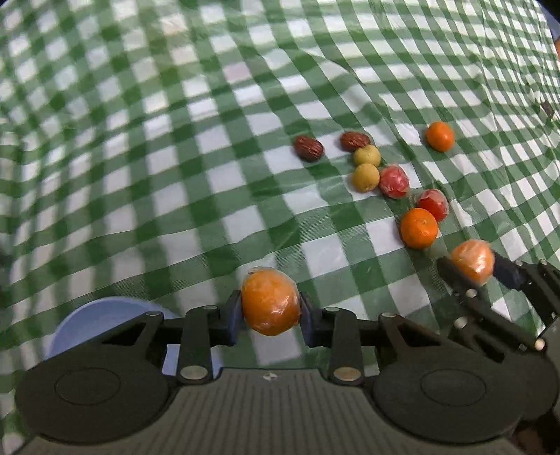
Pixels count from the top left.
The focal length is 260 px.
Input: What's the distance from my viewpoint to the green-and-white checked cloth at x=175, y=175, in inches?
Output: The green-and-white checked cloth at x=175, y=175 sits about 10.2 in away.
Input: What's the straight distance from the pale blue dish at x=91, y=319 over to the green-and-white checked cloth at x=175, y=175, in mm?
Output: Around 169 mm, point to point.
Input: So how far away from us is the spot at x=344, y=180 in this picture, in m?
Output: Maybe 0.245 m.
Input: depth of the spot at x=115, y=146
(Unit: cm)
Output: About 28.2 cm.
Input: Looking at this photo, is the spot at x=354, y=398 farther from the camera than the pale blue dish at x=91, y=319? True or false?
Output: False
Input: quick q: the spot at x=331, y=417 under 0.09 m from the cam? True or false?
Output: True
